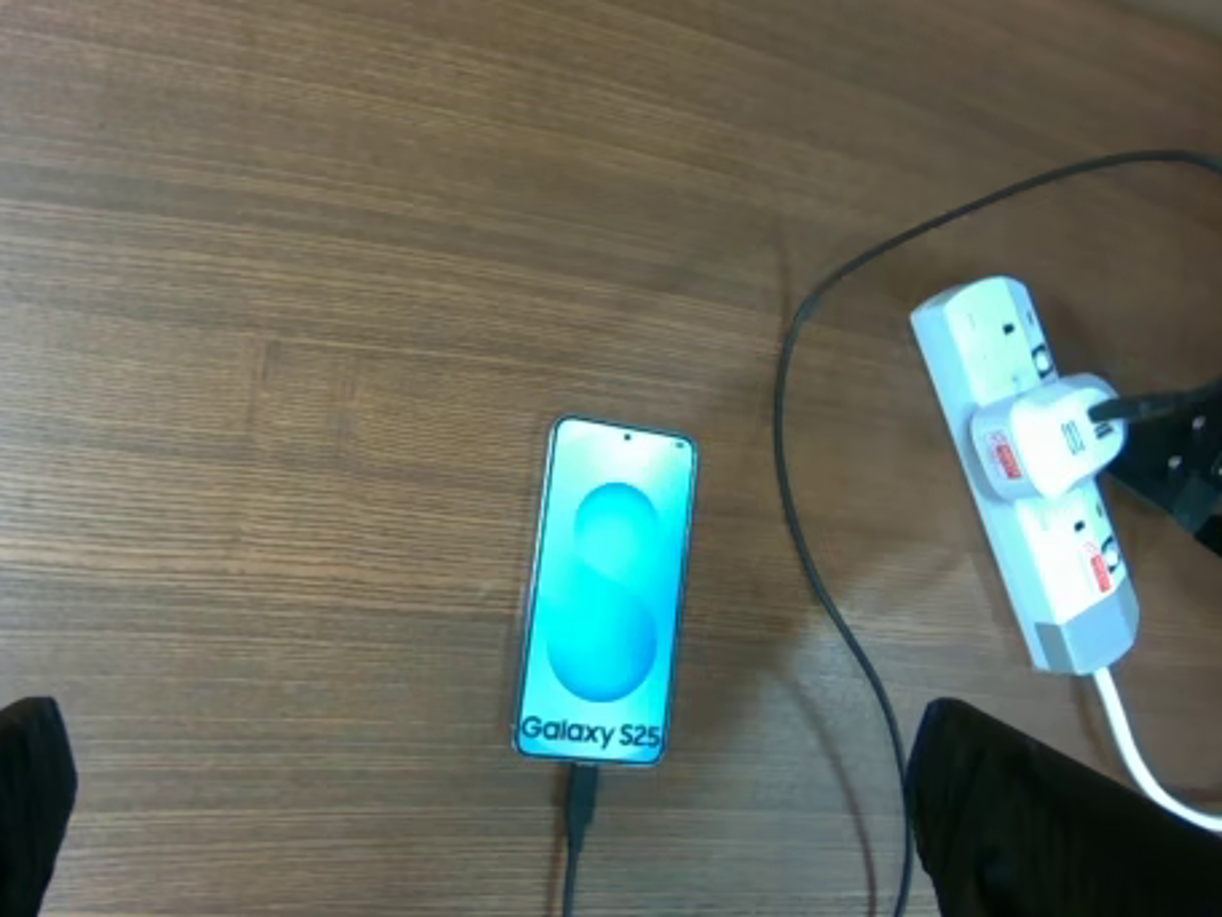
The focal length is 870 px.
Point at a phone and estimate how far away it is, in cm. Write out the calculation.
Position in the image: (620, 470)
Edge pixels: (586, 760), (626, 427)
Size in pixels = √((626 - 586)² + (760 - 427)²) = 335 px
Real size ≈ 14.5 cm
Depth = focal length · real size / size in pixels = 870 · 14.5 / 335 = 37.7 cm
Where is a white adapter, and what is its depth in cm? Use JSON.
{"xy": [1030, 443], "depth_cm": 40.1}
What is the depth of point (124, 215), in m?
0.34
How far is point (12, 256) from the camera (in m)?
0.33
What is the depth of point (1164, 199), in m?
0.52
